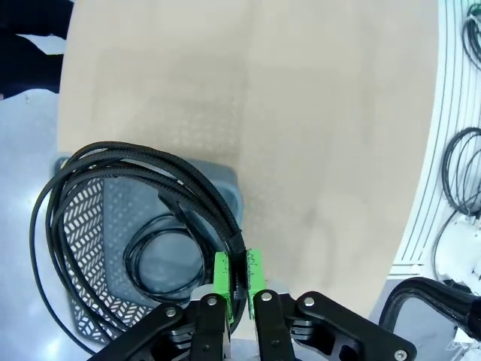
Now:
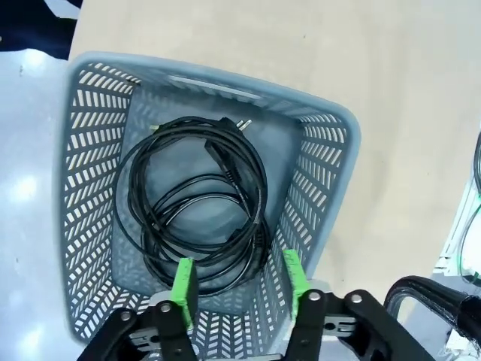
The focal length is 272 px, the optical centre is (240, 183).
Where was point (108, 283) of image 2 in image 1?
[104, 293]
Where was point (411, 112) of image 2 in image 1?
[340, 148]
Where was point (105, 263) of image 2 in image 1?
[100, 279]
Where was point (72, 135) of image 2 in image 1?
hidden
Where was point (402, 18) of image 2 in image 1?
[330, 59]
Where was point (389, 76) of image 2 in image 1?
[315, 119]
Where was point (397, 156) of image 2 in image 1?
[328, 188]
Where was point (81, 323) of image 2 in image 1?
[83, 324]
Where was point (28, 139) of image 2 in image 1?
[39, 162]
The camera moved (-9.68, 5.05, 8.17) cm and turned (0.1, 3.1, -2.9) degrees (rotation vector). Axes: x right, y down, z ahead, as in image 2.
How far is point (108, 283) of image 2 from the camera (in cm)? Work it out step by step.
In image 1: (104, 293)
Lens distortion: too large to triangulate
Depth ≈ 33.2 cm
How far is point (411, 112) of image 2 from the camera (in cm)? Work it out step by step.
In image 1: (340, 148)
Lens distortion: too large to triangulate
Depth ≈ 29.7 cm
